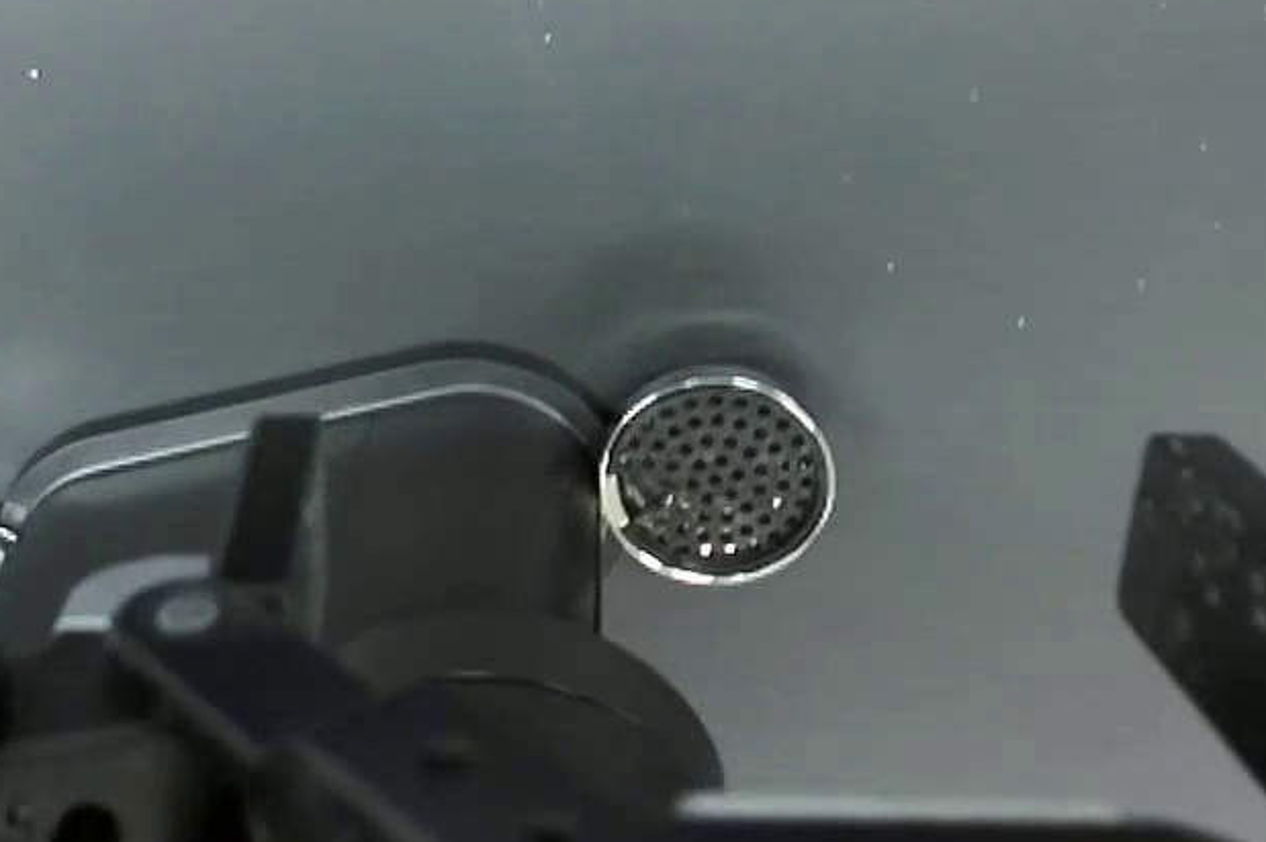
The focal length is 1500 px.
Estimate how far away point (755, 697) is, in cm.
66.4
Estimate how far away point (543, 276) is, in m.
0.594
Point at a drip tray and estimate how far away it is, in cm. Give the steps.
Pixel: (718, 479)
Edge pixels: (600, 479), (835, 479)
Apparent span = 835 - 600 = 235 px
Physical span: about 9.0 cm
Distance from the camera = focal length * physical span / apparent span = 1500 * 9.0 / 235 = 57.4 cm
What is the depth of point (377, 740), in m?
0.094
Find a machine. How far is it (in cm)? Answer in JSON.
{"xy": [457, 495], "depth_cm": 54.2}
